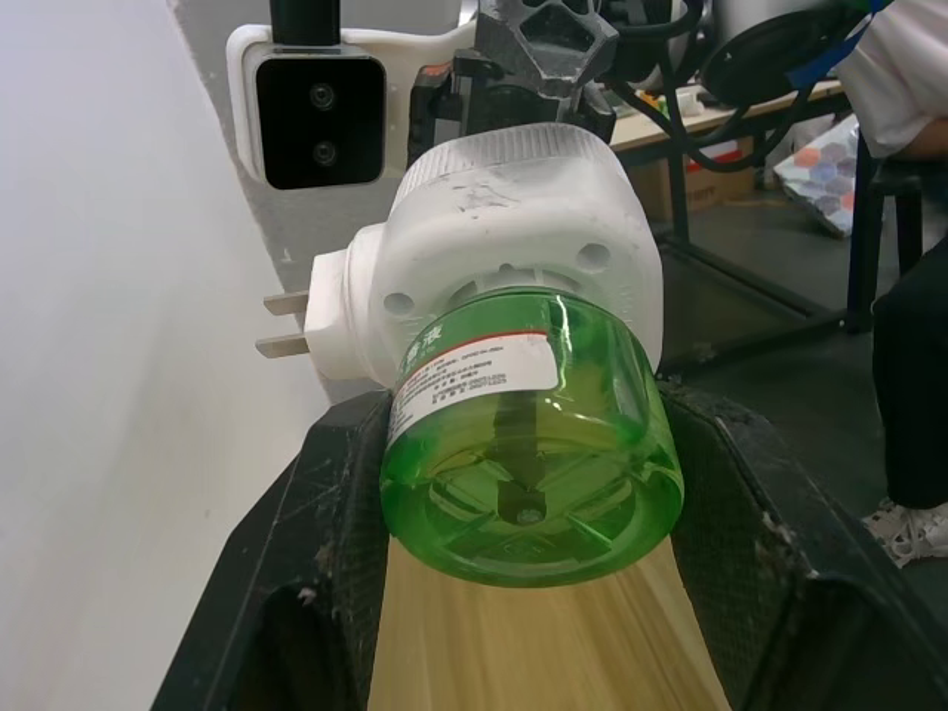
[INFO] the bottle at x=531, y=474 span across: 37 millimetres
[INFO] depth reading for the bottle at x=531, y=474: 76 millimetres
